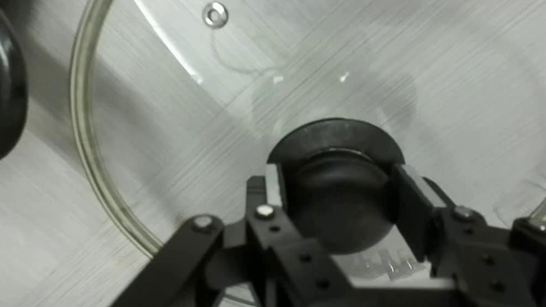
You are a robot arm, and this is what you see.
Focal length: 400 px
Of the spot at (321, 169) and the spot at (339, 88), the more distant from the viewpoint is the spot at (339, 88).
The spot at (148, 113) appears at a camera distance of 27.5 centimeters.
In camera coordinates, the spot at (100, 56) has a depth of 26.1 centimeters.
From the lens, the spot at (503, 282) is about 9.2 centimeters away.
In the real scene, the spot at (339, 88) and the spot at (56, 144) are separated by 21.0 centimeters, point to point.
